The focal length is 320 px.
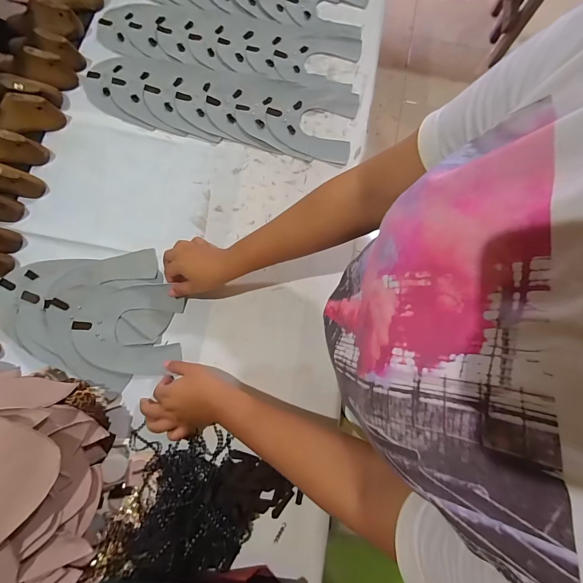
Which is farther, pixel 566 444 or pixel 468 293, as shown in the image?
pixel 468 293

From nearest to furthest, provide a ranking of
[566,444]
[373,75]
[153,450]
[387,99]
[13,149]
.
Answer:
1. [566,444]
2. [153,450]
3. [13,149]
4. [373,75]
5. [387,99]

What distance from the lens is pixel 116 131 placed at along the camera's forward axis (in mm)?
571

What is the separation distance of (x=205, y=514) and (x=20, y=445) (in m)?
0.236

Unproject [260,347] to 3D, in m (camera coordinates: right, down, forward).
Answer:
(-0.049, 0.088, 0.493)

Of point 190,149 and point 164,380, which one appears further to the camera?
point 190,149

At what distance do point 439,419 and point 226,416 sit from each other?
28.6cm

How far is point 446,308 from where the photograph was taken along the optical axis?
0.198 m

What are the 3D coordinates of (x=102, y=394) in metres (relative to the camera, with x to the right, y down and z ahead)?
(-0.280, 0.153, 0.466)

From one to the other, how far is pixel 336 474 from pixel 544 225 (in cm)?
28.7

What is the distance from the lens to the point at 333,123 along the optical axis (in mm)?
594

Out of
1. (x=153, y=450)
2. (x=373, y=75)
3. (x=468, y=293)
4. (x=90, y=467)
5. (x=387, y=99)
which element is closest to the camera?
(x=468, y=293)

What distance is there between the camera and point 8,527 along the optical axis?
0.335 m

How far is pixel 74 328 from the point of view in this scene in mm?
488

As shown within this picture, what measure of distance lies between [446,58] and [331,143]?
59.00 inches

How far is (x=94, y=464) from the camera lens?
41.2 cm

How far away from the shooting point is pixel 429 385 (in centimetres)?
18.7

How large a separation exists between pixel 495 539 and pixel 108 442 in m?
0.455

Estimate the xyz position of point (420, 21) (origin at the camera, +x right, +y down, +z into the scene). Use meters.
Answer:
(0.609, -1.276, 1.489)

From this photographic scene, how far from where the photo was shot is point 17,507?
0.341 metres

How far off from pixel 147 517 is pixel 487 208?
1.751 ft

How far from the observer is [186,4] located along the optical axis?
2.134ft

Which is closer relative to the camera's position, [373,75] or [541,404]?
[541,404]
